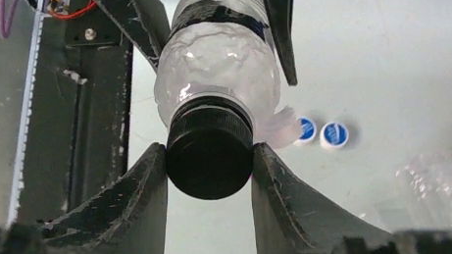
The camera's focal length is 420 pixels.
Since the white cap seen at (334, 130) won't move, the black cap seen at (210, 130) must go to the right in the image to meet it.
Pushing the white cap seen at (334, 130) to the black cap seen at (210, 130) moves it, in depth from the camera, closer
